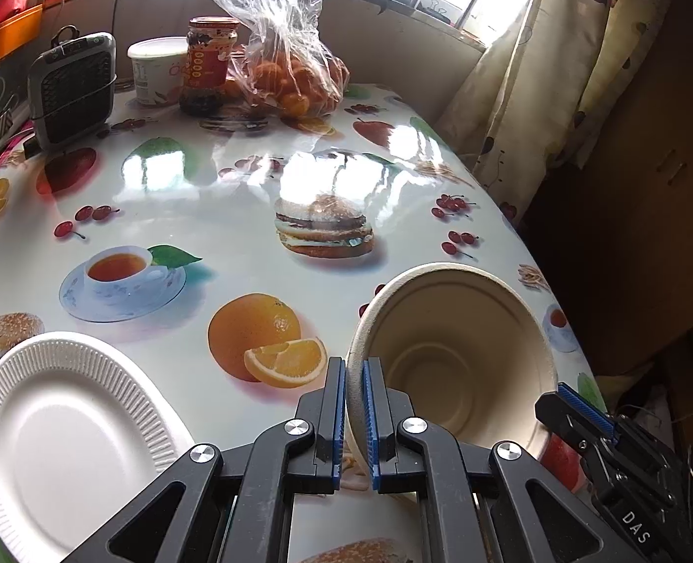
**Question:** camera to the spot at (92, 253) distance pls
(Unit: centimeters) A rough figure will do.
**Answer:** About 18 cm

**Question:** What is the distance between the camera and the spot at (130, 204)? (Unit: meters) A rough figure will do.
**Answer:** About 0.22 m

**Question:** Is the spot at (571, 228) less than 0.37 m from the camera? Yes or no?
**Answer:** No

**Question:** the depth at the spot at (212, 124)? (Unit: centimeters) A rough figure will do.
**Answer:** About 32 cm

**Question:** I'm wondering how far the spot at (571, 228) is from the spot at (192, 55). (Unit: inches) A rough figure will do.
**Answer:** About 42 in

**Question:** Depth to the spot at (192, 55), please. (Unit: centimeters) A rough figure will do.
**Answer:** About 26 cm

